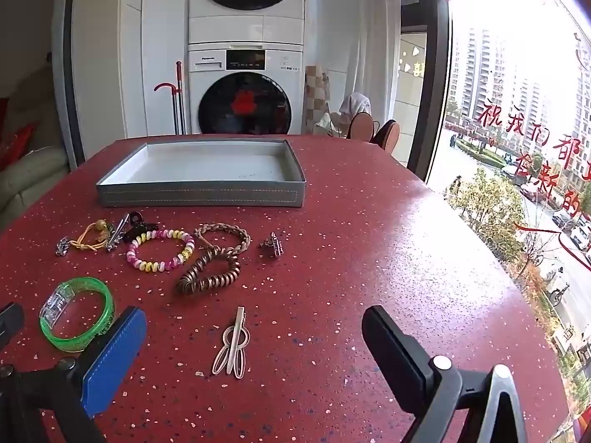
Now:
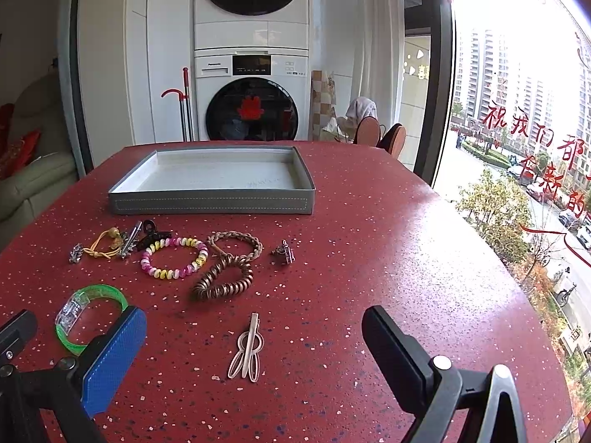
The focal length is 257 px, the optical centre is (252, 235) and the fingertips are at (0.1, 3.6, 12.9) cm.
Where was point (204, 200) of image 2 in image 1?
[193, 192]
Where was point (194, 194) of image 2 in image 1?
[183, 186]
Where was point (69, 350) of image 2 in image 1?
[53, 344]
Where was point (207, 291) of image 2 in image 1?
[192, 284]
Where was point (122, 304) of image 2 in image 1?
[107, 297]
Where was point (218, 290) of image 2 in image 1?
[204, 283]
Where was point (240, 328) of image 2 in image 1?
[225, 322]
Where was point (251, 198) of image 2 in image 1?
[240, 190]
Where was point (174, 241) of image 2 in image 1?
[161, 233]
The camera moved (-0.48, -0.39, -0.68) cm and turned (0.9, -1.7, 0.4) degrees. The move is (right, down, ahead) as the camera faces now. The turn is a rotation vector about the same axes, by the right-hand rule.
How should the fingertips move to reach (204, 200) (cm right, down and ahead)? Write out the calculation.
In image 1: (193, 192)
Lens distortion: small
With the camera's turn undone = (193, 192) rotated by (-0.9, 1.7, -0.4) degrees = (201, 197)
Disparity in x = 201 - 204 = -3 px, too small to triangulate
Estimated depth ~ 32.8 cm
Right of the camera ~ -6.3 cm
Down from the camera ~ -4.7 cm
From the fingertips = (right, down, depth) - fingertips = (-6.3, -4.7, 32.8) - (0.1, 3.6, 12.9) = (-6.4, -8.3, 19.9) cm
Is that point where the fingertips would close? no
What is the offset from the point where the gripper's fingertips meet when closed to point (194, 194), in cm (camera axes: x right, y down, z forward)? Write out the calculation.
In image 1: (183, 186)
Lens distortion: small
With the camera's turn undone = (183, 186) rotated by (-0.9, 1.7, -0.4) degrees = (191, 191)
Disparity in x = 191 - 194 = -3 px, too small to triangulate
Estimated depth ~ 32.3 cm
Right of the camera ~ -7.5 cm
Down from the camera ~ -5.3 cm
From the fingertips = (right, down, depth) - fingertips = (-7.5, -5.3, 32.3) - (0.1, 3.6, 12.9) = (-7.6, -8.9, 19.4) cm
Is that point where the fingertips would close? no
